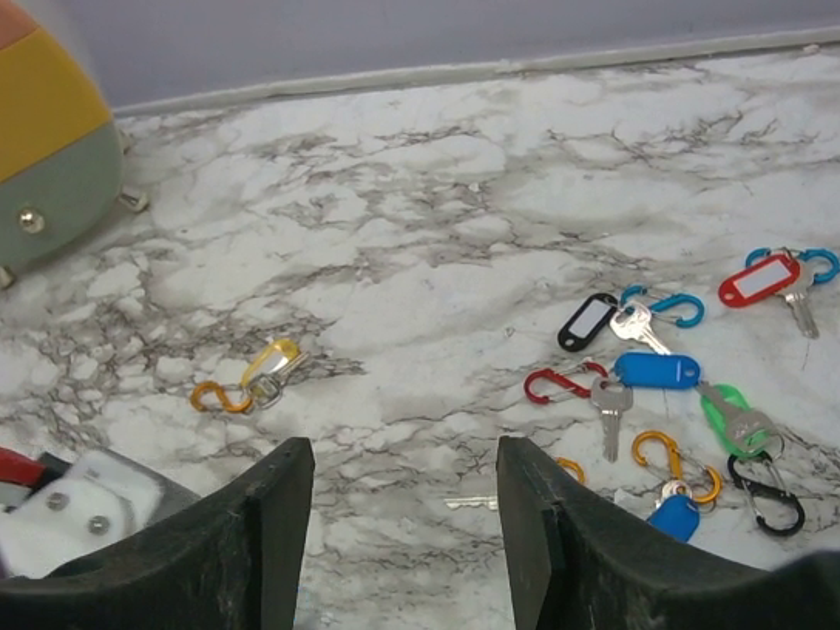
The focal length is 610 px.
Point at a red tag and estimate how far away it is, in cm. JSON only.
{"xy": [777, 270], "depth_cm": 37.2}
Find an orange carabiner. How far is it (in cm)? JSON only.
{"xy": [204, 386], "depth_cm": 45.5}
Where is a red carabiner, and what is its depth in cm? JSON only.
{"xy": [547, 374], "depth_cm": 38.0}
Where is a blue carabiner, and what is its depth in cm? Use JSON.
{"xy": [678, 300], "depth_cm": 38.6}
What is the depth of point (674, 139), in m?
0.47
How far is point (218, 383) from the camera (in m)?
0.46
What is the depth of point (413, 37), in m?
0.61
